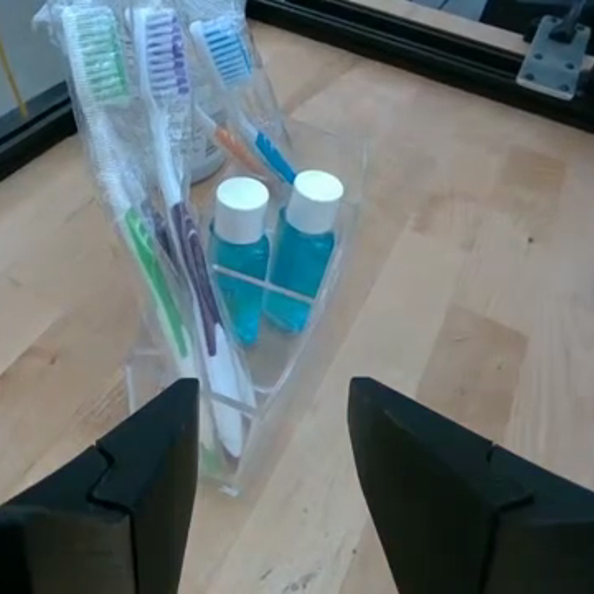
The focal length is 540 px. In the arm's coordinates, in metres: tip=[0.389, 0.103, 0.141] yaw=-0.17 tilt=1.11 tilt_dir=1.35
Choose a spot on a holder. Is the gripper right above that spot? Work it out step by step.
Holder: at (325, 150)
Where the gripper would land: below the picture
Error right in the picture ≈ 0.085 m
Error up in the picture ≈ 0.317 m
Picture right, in the arm's axes = (cos(yaw), sin(yaw)) = (cos(-0.17), sin(-0.17)) = (0.986, -0.169)
Picture up, in the arm's axes = (-sin(yaw), cos(yaw)) = (0.169, 0.986)
Move = error right · picture right + error up · picture up = 0.085 · (0.986, -0.169) + 0.317 · (0.169, 0.986) = (0.137, 0.298) m
Goal = tip + move = (0.389, 0.103) + (0.137, 0.298) = (0.526, 0.401) m
Distance to move = √(0.137² + 0.298²) = 0.328 m
Lined up (within 0.02 m)? 0.328 ≥ 0.02, so no
